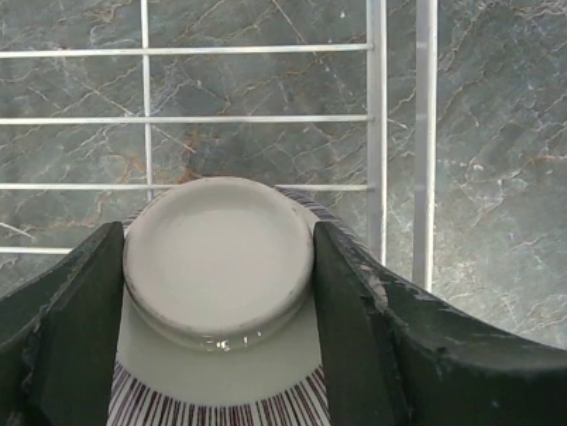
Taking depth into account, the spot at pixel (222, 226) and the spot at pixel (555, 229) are 18 cm apart.
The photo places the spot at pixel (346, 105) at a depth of 25 cm.
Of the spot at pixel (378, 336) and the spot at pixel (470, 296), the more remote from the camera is the spot at pixel (470, 296).
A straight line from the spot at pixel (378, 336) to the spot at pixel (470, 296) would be 20 cm long.
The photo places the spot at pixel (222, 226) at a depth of 14 cm.
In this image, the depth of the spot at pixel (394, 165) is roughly 25 cm.
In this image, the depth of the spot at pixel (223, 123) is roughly 25 cm.
